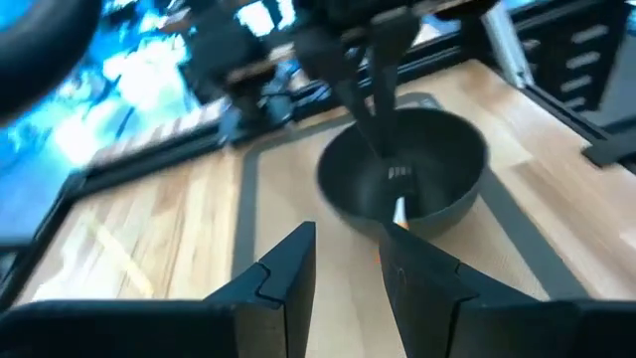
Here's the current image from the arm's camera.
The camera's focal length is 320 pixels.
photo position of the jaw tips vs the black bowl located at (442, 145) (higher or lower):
lower
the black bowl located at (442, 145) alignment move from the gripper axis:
11 cm to the right, 2 cm down
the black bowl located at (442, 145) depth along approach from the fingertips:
22 cm
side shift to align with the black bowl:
11 cm to the right
